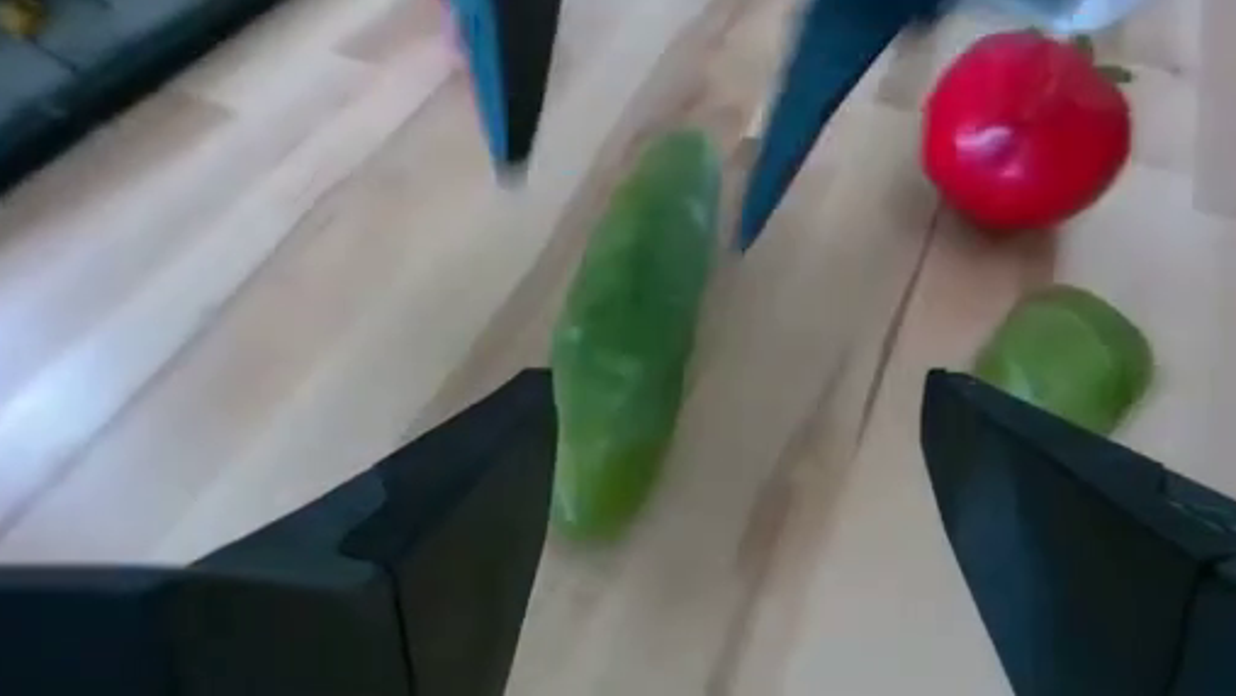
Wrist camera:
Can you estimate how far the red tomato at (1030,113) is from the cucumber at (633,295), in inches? 5.6in
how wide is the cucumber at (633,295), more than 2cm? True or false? True
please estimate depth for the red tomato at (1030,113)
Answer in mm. 256mm
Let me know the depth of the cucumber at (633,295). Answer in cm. 23.3cm
